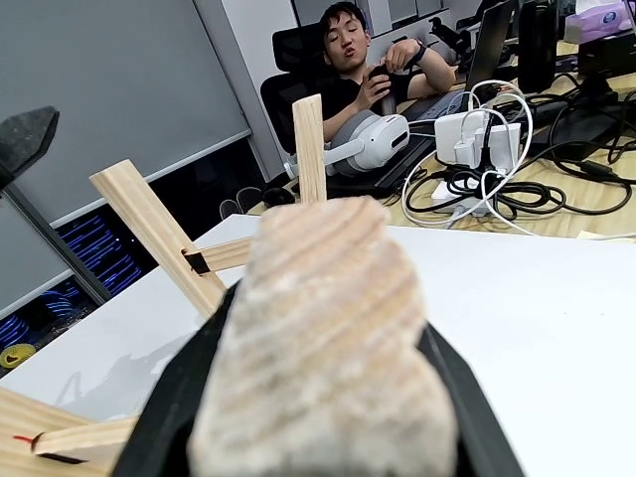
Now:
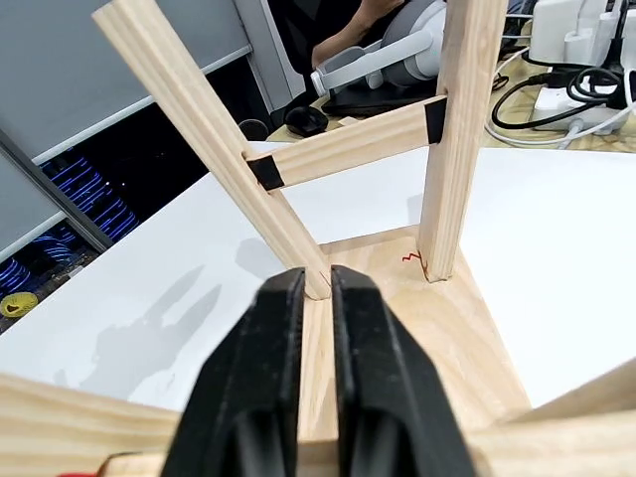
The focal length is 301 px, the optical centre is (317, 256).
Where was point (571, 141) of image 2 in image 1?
[454, 222]
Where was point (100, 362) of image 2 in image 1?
[82, 394]
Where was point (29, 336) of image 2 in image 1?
[28, 375]
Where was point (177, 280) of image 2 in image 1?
[151, 329]
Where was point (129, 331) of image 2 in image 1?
[107, 370]
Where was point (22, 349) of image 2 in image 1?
[21, 385]
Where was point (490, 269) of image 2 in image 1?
hidden
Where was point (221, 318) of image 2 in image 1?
hidden
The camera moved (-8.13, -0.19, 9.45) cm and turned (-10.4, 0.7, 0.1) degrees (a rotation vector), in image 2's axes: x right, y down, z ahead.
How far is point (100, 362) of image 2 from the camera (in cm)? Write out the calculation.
In image 1: (82, 394)
Lens distortion: small
Corrected for the turn = (82, 394) rotated by (10.4, -0.7, -0.1) degrees = (91, 334)
Parallax in y = 334 - 362 = -28 px
Pixels from centre = 334 - 256 = 78 px
Depth = (focal length · move down - pixels from centre · move ahead) / parallax = (301 · (-0.19) - 78 · 9.45) / (-28) = (-57.19 - 737.1) / (-28) = -794.29 / (-28) = 28.4 cm
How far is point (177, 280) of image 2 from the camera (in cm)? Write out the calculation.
In image 1: (151, 329)
Lens distortion: small
Corrected for the turn = (151, 329) rotated by (10.4, -0.7, -0.1) degrees = (151, 274)
Parallax in x = 151 - 177 = -26 px
Pixels from centre = 151 - 317 = -166 px
Depth = (focal length · move right - pixels from centre · move ahead) / parallax = (301 · (-8.13) - (-166) · 9.45) / (-26) = (-2447.13 - (-1568.7)) / (-26) = -878.43 / (-26) = 33.8 cm
